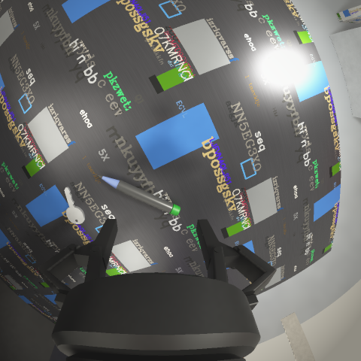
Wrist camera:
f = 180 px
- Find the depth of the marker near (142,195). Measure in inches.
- 7 inches.
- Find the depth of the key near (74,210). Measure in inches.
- 7 inches.
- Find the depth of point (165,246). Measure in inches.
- 9 inches.
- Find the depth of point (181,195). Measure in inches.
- 8 inches.
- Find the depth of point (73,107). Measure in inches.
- 6 inches.
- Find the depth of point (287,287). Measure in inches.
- 58 inches.
